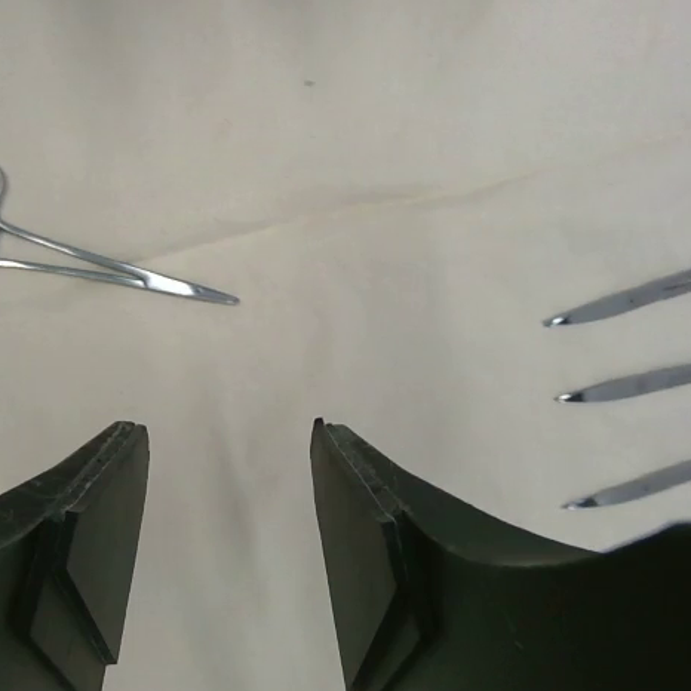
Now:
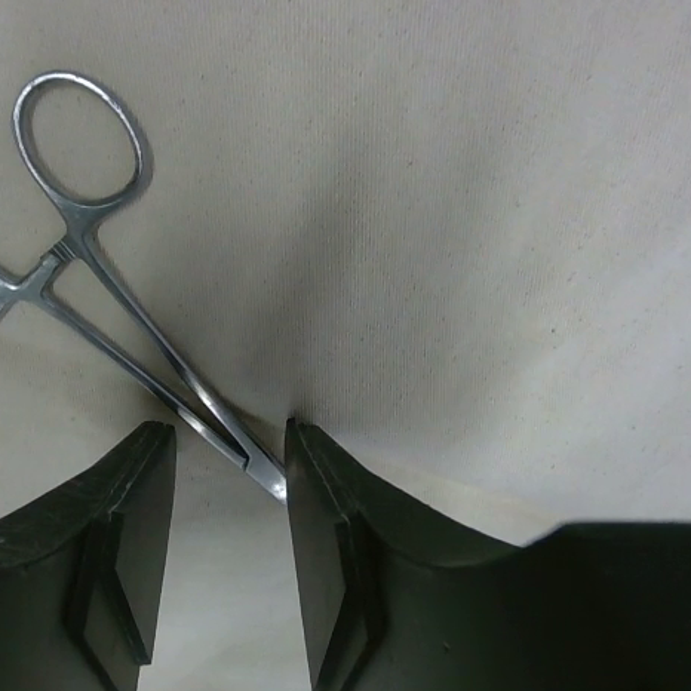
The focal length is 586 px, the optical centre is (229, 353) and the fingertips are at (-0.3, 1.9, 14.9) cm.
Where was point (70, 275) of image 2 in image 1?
[1, 243]
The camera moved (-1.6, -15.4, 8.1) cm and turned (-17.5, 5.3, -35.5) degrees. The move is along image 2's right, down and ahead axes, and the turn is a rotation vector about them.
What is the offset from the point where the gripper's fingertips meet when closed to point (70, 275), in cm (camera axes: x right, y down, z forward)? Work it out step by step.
In image 1: (1, 243)
Lens distortion: small
Without the rotation = (1, 243) rotated by (17.5, -5.3, 35.5) degrees = (88, -117)
Parallax in y = -117 - 275 = -392 px
Pixels from centre = -117 - 353 = -470 px
Depth = (focal length · move down - pixels from centre · move ahead) / parallax = (586 · (-15.4) - (-470) · 8.1) / (-392) = (-9024.4 - (-3807)) / (-392) = -5217.4 / (-392) = 13.3 cm
Right of the camera = (x - centre x) · depth / focal length = (70 - 229) · 13.3 / 586 = -3.6 cm
Down from the camera = (y - centre y) · depth / focal length = (275 - 353) · 13.3 / 586 = -1.8 cm
Offset = (right, down, depth) - fingertips = (-3.6, -1.8, 13.3) - (-0.3, 1.9, 14.9) = (-3.3, -3.7, -1.6) cm
Would the fingertips close on that exact spot? no
